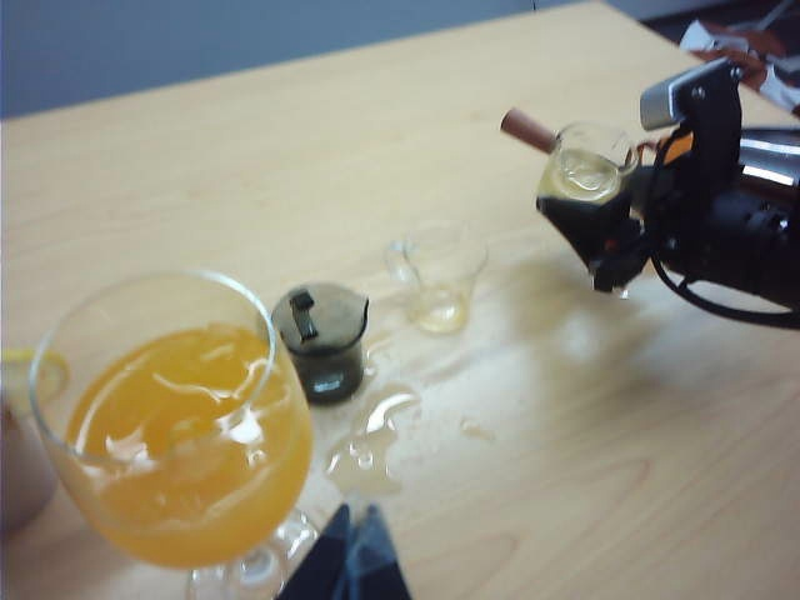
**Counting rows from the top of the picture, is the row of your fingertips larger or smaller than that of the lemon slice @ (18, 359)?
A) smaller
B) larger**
B

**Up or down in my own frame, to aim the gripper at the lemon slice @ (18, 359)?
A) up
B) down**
B

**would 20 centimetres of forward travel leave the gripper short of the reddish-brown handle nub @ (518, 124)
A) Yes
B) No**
A

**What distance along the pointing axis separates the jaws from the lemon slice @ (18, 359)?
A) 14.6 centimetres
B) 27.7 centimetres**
A

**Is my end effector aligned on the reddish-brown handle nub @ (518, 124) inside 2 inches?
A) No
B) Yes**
A

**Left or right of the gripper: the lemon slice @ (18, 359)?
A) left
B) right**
A

